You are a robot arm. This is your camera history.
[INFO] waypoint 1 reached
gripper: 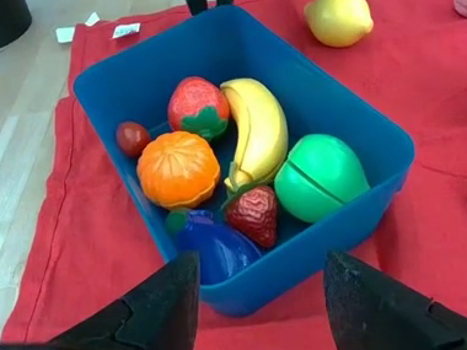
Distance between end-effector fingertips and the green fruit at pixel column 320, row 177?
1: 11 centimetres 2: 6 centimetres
1

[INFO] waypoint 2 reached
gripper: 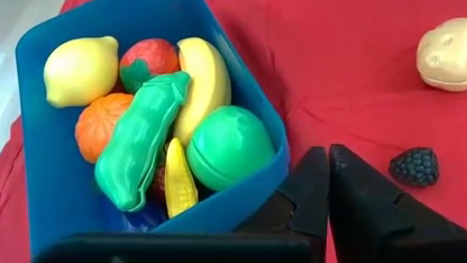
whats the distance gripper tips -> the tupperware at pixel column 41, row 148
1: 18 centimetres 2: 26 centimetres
1

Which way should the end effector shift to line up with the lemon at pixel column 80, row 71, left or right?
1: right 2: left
2

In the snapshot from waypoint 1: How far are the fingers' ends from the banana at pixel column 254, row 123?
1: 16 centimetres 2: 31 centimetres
1

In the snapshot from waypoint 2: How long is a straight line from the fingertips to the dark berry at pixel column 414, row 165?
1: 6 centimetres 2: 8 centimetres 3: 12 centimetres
3

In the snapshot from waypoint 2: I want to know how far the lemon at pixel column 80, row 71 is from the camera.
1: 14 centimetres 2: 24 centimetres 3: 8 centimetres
2

